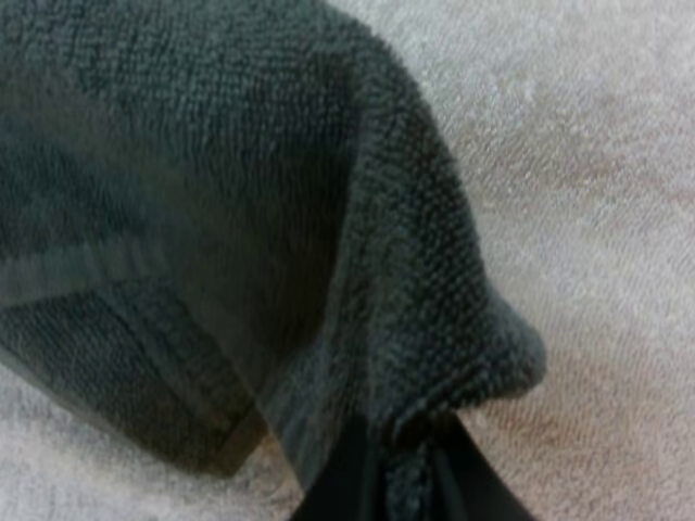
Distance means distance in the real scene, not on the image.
Measured point to point, the point at (412,433) and the point at (4,234) are 17.6 centimetres apart.
Measured point to point, the point at (507,234) and the point at (63,447) are 16.9 centimetres apart.
Measured point to point, the point at (558,337) and the point at (668,326) are 4.5 centimetres apart.
The point at (668,326) lies at roughly 25.3 centimetres from the camera.
Ranking the point at (63,447) and the point at (412,433) by depth, the farther comes out as the point at (63,447).
From where the picture was taken, the point at (507,234) is about 24.3 centimetres away.
From the lens, the point at (4,234) is about 21.5 centimetres away.
